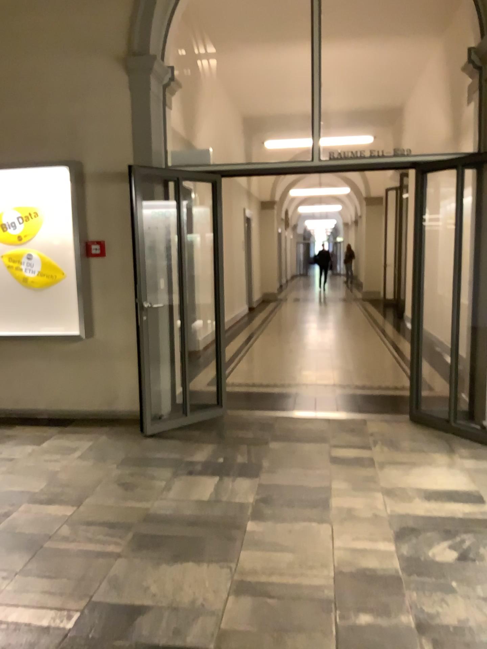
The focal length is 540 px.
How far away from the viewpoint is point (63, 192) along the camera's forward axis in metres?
4.61

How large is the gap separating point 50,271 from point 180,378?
1471mm

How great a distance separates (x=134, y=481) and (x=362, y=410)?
2.13 m

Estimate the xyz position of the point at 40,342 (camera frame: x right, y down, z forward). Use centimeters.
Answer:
(-183, 18, 487)

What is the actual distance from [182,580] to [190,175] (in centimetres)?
306

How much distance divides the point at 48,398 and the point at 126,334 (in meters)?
0.96

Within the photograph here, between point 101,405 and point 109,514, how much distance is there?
74.6 inches

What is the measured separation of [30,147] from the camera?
181 inches

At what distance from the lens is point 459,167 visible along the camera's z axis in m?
4.01

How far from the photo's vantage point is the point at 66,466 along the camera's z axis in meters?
3.76

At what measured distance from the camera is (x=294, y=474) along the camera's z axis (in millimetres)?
3559

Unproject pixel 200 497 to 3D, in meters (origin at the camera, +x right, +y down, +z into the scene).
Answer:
(-0.27, 1.05, 3.27)

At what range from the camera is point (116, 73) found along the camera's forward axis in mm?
4473

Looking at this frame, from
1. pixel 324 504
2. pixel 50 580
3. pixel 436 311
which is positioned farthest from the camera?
pixel 436 311

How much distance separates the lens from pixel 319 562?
255cm

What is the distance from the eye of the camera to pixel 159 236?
421 cm

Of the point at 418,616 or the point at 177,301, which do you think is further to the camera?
the point at 177,301

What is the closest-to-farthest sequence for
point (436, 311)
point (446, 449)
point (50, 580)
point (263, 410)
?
point (50, 580), point (446, 449), point (436, 311), point (263, 410)

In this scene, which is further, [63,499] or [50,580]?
[63,499]

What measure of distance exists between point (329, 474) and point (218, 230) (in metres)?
2.22

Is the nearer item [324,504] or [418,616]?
[418,616]

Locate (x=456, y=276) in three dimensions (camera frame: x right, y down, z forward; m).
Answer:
(1.60, -0.35, 4.10)

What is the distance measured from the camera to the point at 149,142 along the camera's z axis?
4461 mm
